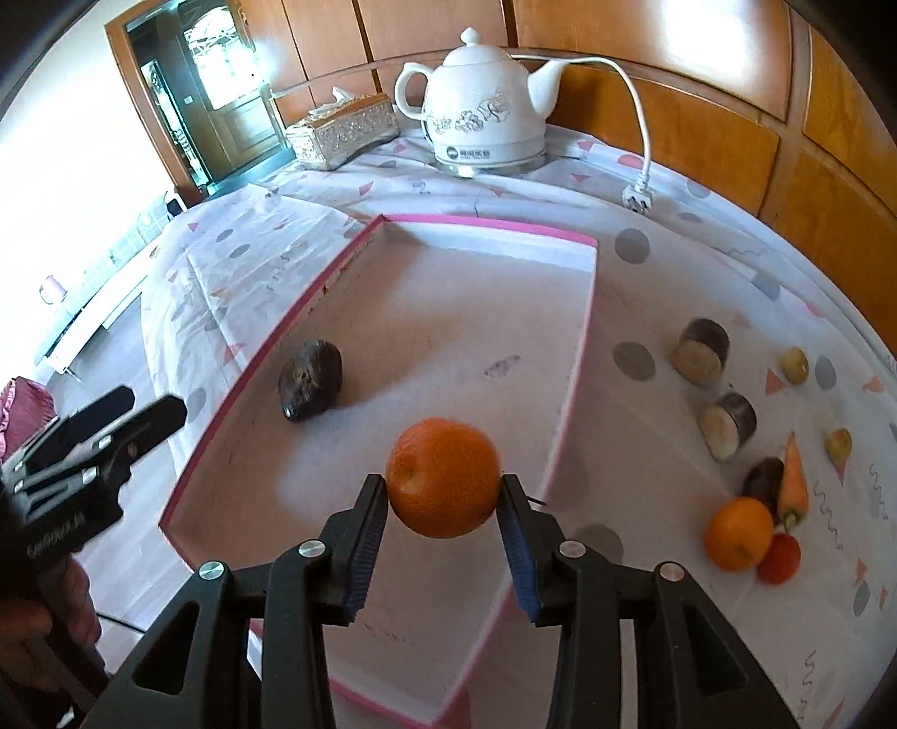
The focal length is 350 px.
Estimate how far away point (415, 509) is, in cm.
9.9
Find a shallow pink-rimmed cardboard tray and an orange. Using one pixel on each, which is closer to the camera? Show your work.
Shallow pink-rimmed cardboard tray: pixel (447, 317), depth ≈ 22.8 cm
Orange: pixel (443, 474), depth ≈ 9.8 cm
Comparison: 9.8 < 22.8
Closer to the camera: orange
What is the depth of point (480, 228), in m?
0.25
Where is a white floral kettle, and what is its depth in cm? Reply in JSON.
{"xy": [484, 112], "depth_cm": 28.3}
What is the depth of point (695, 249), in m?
0.21
